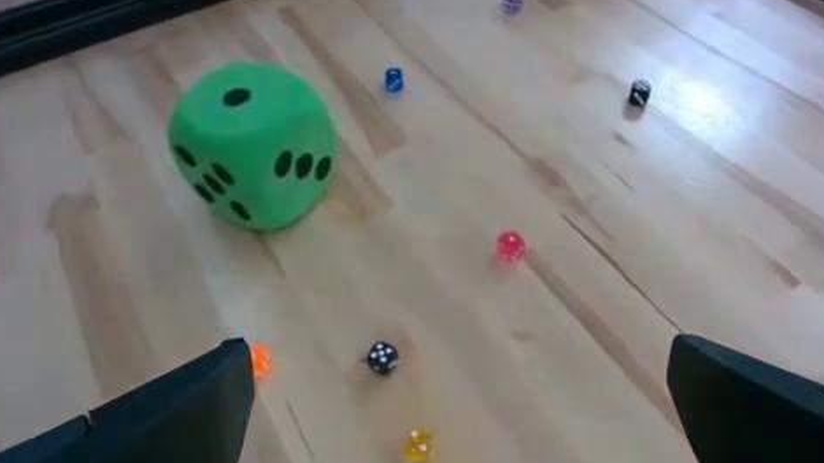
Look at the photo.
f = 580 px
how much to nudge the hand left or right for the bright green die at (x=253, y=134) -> left 10.9 centimeters
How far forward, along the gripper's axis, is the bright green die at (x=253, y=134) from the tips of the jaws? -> 23.8 centimeters
